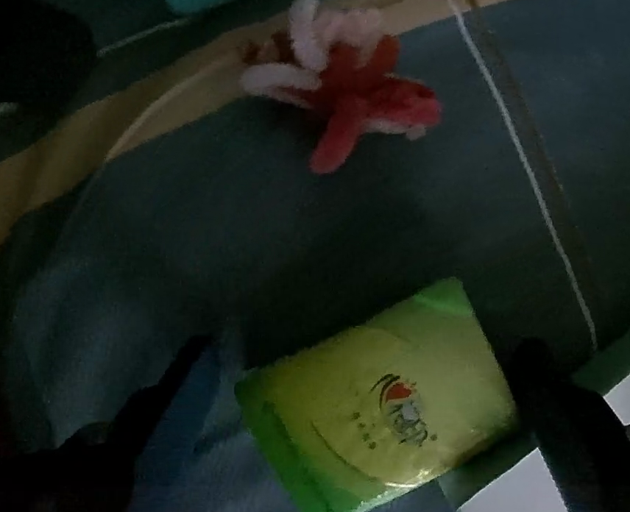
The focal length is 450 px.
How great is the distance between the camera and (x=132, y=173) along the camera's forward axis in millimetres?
122

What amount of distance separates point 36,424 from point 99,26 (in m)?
0.131

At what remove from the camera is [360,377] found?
0.096m

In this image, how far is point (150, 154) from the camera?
0.403 ft

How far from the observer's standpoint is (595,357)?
11.4cm

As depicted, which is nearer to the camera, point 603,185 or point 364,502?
point 364,502

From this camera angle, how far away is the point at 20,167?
123 millimetres

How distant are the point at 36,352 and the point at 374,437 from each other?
0.103 meters

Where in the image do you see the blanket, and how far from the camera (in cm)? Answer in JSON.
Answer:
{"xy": [611, 85], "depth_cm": 12.1}

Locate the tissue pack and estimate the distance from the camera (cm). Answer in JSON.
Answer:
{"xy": [380, 398], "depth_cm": 9.4}

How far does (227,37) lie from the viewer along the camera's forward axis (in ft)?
0.408

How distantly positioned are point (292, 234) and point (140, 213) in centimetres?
4.4

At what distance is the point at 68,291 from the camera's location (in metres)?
0.120

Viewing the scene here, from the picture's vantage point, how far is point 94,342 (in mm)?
119

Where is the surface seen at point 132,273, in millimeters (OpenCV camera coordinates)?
(-52, 5, 120)

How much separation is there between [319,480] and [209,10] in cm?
13.5

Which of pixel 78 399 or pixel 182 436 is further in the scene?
pixel 78 399

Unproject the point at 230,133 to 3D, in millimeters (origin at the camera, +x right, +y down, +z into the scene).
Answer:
(-24, -34, 123)

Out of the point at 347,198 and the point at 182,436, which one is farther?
the point at 347,198
